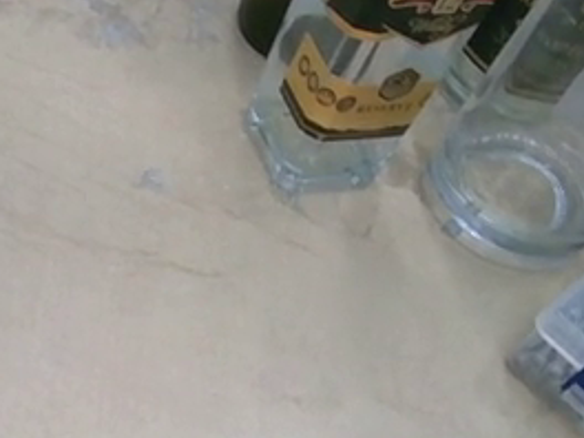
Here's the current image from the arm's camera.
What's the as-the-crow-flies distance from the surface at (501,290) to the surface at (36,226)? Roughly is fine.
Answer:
236 mm.
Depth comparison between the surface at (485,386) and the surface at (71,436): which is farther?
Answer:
The surface at (485,386).
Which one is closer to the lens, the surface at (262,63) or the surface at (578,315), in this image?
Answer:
The surface at (578,315).
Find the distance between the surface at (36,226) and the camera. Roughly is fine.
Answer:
440 mm.
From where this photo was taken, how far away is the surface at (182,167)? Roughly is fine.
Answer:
500 mm.
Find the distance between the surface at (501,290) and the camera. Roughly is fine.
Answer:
521 mm.
